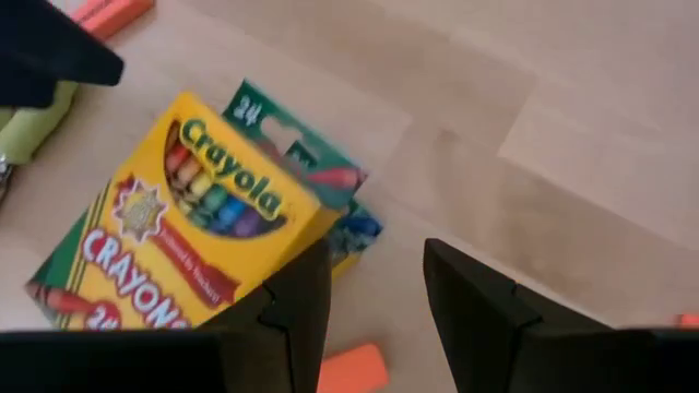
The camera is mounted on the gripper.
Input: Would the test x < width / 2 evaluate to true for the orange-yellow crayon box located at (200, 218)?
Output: yes
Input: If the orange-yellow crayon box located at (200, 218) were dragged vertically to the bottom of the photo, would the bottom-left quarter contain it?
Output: yes
